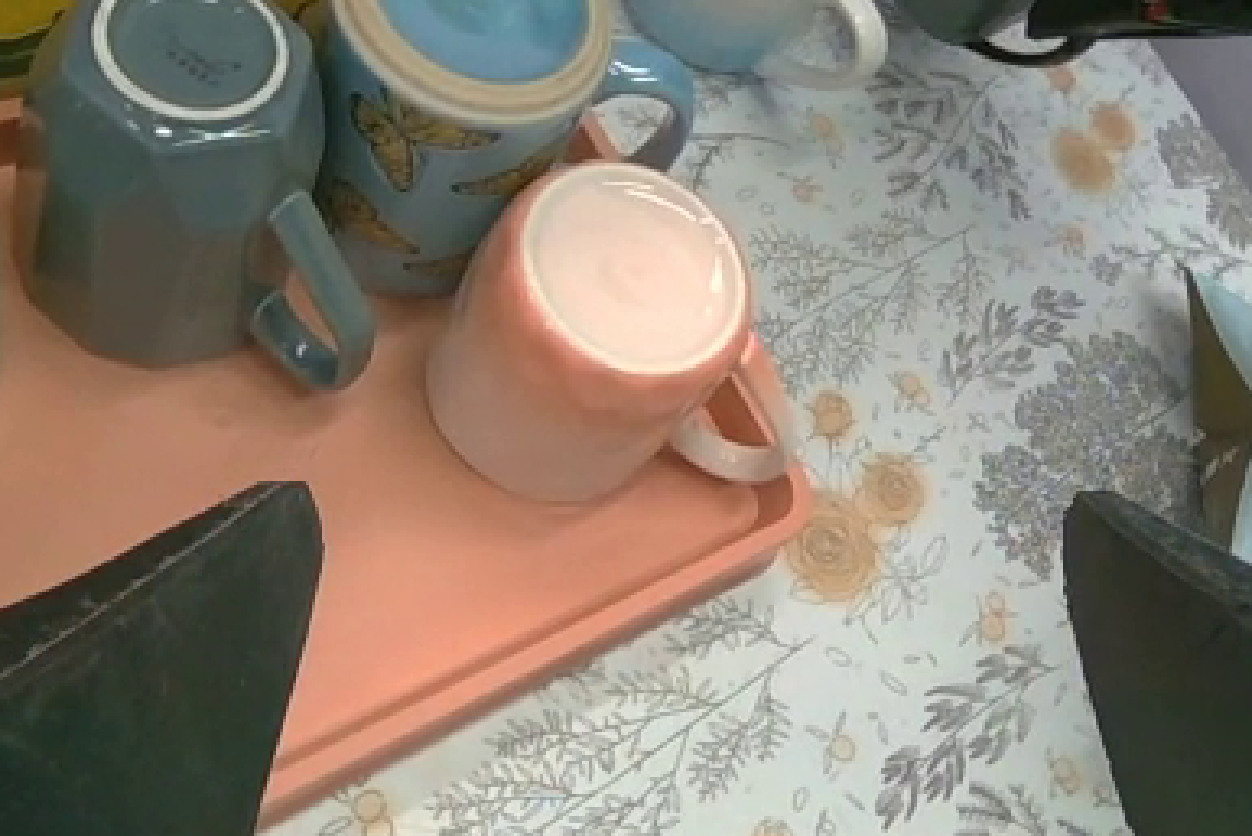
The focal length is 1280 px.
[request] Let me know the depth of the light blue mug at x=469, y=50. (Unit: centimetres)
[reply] Its depth is about 35.6 cm.
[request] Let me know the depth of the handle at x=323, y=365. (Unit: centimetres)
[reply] Its depth is about 39.0 cm.
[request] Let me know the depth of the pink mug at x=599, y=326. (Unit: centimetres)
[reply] Its depth is about 36.6 cm.
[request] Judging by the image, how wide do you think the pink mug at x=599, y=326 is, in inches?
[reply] Around 4.0 in across.
